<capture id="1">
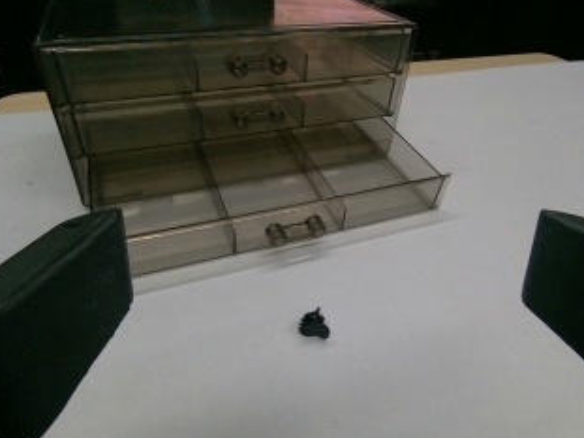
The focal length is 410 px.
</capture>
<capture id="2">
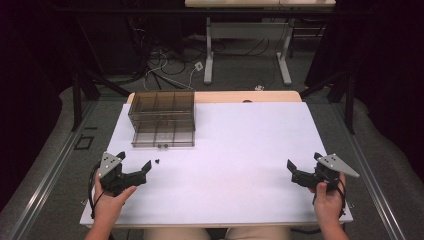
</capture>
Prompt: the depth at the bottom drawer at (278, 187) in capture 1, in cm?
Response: around 29.7cm

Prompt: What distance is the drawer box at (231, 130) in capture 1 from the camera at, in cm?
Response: around 27.3cm

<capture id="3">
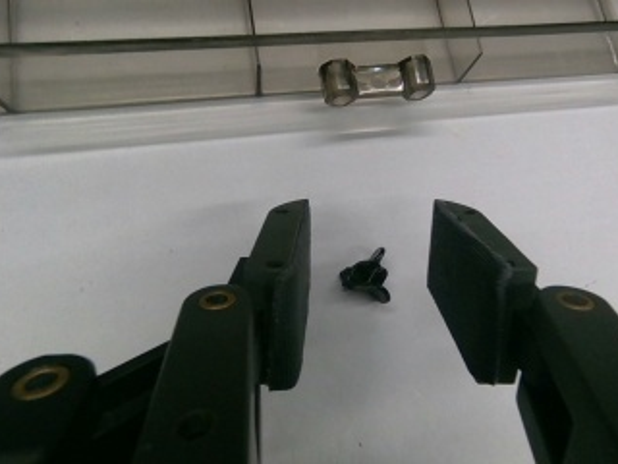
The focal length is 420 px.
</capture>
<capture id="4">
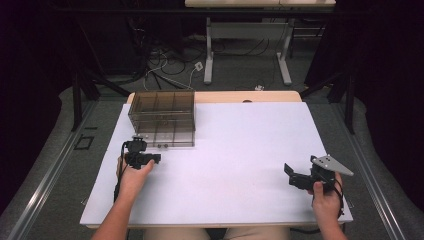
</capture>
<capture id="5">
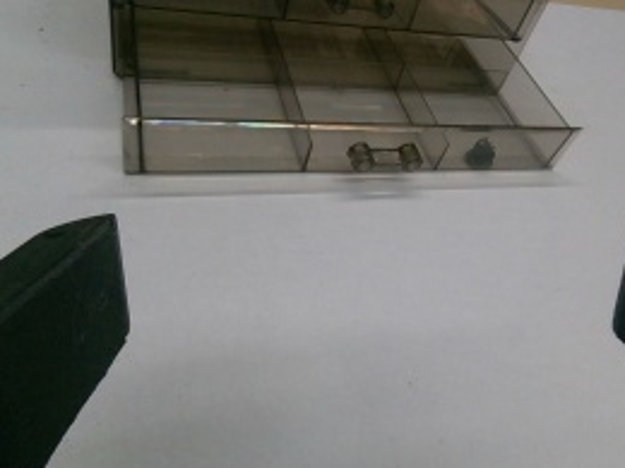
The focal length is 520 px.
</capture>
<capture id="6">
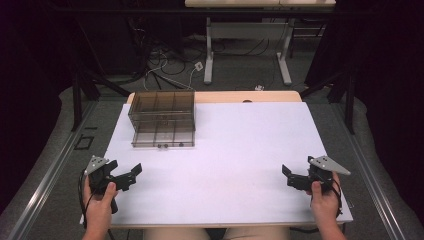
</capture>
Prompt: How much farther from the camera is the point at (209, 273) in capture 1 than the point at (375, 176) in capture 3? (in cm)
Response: 9.7cm

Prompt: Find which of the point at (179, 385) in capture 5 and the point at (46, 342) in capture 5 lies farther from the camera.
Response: the point at (179, 385) in capture 5

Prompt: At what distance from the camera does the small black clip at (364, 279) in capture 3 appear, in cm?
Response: around 12.1cm

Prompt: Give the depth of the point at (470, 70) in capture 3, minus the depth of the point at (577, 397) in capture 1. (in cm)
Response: -4.6cm

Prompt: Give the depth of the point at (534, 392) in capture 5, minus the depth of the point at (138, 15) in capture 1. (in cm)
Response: -6.7cm

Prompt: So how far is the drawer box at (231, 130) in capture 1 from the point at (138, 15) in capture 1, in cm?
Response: around 9.3cm

